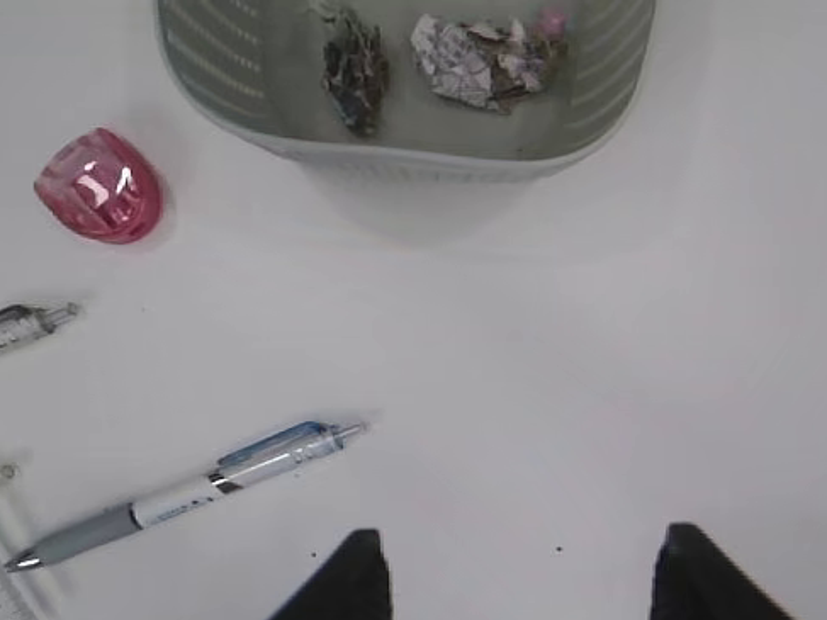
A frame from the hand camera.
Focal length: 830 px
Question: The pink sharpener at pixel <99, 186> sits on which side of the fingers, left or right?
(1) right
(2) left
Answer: (2) left

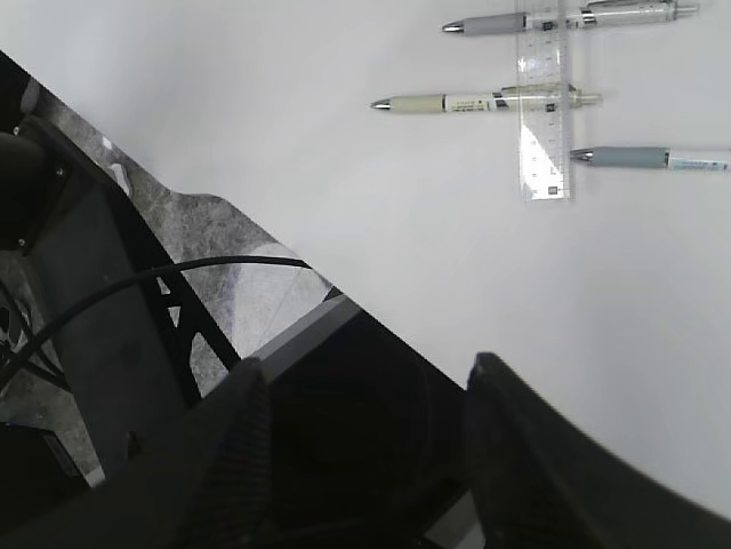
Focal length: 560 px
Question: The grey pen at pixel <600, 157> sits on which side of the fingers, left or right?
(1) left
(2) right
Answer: (2) right

